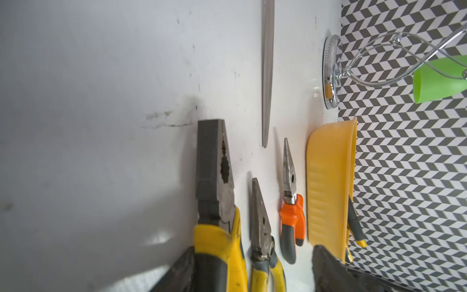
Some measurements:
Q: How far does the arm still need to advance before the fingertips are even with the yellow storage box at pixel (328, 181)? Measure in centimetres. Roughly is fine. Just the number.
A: 16
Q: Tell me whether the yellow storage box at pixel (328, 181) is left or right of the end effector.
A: right
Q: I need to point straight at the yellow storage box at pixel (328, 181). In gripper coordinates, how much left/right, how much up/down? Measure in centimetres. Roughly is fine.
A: right by 13, down by 6
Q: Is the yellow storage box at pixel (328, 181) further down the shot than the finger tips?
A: no
